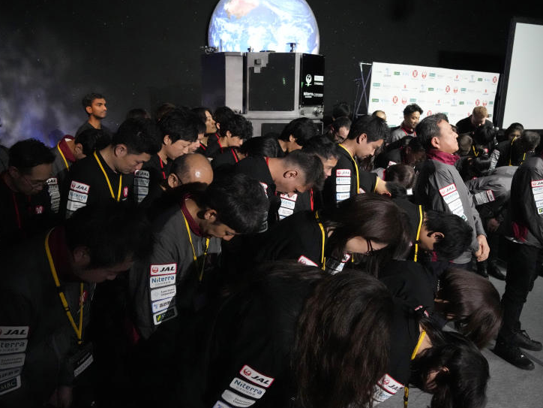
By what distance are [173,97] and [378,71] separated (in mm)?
3122

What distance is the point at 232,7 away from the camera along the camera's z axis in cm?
592

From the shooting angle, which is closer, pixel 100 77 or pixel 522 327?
pixel 522 327

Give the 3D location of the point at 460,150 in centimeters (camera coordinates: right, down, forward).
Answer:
(210, -59, 478)

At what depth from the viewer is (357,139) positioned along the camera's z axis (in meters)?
3.14

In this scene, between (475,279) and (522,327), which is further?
(522,327)

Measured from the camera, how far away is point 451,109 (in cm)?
757

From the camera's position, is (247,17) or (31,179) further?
(247,17)

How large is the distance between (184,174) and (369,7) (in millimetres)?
6241

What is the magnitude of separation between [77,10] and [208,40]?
163cm

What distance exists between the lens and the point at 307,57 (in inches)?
186

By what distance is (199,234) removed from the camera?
1774mm

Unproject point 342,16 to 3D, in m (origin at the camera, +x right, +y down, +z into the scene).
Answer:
(1.14, -3.00, 7.07)

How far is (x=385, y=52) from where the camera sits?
24.8 feet

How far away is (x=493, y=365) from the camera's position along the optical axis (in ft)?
9.17

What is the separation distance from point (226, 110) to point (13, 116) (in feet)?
9.28

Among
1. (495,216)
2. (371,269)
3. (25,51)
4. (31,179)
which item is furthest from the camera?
(25,51)

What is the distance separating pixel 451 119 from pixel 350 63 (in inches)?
81.2

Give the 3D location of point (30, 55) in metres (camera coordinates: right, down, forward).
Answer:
(-2.75, -1.69, 5.23)

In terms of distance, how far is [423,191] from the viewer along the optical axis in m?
2.77

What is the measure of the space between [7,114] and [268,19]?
3.40 m

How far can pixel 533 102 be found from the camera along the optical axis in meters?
8.01

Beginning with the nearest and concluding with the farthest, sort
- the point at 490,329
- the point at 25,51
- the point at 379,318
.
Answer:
the point at 379,318, the point at 490,329, the point at 25,51
